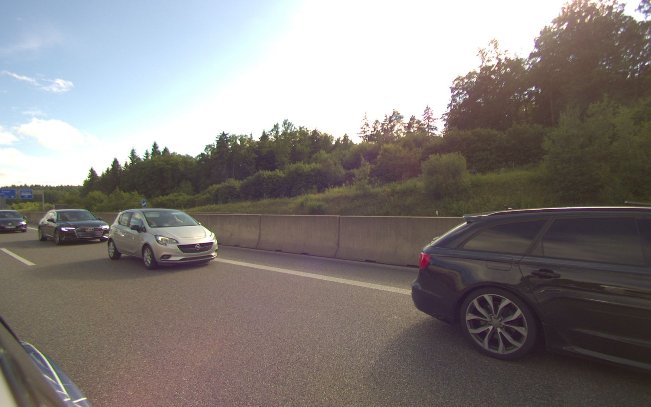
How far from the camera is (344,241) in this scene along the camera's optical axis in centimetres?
941

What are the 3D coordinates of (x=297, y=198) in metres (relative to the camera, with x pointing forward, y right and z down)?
(45.05, -3.02, -0.49)

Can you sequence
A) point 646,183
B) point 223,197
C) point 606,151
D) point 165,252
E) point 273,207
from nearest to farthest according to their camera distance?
1. point 165,252
2. point 646,183
3. point 606,151
4. point 273,207
5. point 223,197

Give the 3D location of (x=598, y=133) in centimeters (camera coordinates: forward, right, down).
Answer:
(2439, 2002, -486)

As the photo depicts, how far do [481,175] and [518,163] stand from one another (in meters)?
7.78

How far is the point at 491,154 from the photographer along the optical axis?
120 feet

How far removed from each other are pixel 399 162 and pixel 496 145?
10.9 meters

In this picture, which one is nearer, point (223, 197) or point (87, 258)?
point (87, 258)

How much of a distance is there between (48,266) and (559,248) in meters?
11.2

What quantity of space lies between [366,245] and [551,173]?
22527mm

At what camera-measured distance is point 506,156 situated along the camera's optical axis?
35.4 meters

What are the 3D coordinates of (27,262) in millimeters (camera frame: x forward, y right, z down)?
(9617, -8323, 1662)

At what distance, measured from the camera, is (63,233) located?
13.9m

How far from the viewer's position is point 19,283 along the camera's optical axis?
692 centimetres

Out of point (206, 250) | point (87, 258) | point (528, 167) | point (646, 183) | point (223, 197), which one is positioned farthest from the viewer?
point (223, 197)

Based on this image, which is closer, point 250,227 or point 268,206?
point 250,227

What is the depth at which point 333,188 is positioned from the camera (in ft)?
167

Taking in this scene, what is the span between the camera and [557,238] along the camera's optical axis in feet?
10.2

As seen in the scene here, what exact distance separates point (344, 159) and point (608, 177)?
1925 inches

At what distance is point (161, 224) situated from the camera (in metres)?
9.87

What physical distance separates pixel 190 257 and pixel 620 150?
2902 centimetres

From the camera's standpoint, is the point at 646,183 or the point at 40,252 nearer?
the point at 40,252

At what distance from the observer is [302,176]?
52404 millimetres
